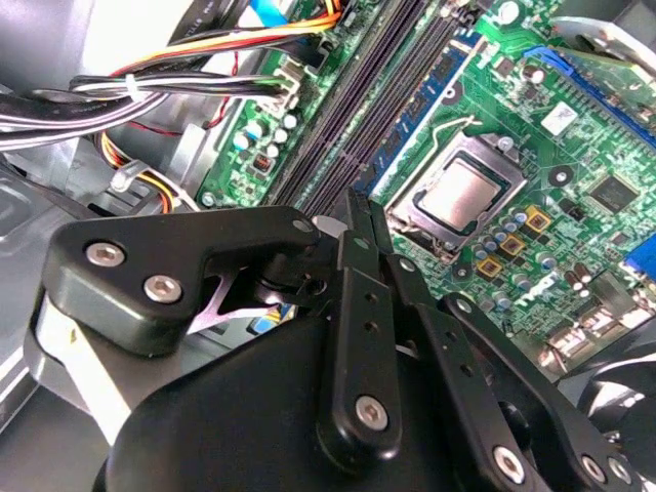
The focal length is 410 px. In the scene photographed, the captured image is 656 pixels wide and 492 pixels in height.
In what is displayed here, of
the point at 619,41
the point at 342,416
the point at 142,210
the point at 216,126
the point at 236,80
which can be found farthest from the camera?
the point at 216,126

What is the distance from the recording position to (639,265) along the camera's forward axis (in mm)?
229

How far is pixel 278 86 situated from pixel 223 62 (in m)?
0.049

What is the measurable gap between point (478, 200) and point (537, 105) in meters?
0.053

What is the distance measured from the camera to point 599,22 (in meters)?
0.122

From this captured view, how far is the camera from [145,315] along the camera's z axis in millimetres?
69

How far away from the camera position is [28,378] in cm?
17.6

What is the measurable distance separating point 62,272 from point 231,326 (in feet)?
0.784

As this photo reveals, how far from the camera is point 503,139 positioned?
0.201 meters

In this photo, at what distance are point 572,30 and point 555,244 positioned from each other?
12.5cm

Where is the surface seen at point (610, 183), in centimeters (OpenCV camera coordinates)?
(14.7, -3.1, 20.8)

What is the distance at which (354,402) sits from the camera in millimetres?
66

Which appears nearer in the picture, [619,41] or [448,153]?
[619,41]

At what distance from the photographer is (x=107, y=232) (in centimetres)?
8.0

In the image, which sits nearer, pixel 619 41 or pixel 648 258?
pixel 619 41

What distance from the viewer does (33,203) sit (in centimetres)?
16.7

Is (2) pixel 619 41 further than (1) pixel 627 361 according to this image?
No

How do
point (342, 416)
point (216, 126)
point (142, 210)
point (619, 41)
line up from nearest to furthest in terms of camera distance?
point (342, 416) < point (619, 41) < point (142, 210) < point (216, 126)

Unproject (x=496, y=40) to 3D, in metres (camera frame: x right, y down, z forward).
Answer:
(0.076, -0.090, 0.180)

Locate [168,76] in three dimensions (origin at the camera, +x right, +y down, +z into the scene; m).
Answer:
(-0.058, -0.061, 0.147)

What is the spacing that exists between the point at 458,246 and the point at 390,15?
4.96 inches

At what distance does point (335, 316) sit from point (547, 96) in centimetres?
16.9

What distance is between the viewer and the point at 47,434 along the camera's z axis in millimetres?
213
